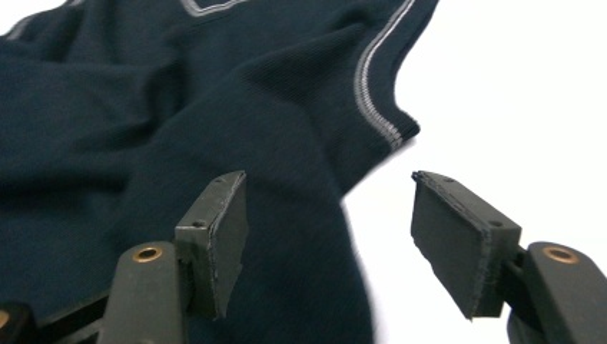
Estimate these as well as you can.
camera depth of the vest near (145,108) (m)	0.213
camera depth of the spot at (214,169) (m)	0.178
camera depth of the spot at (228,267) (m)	0.082
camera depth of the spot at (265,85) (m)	0.204
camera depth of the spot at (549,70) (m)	0.206
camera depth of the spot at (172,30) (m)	0.266
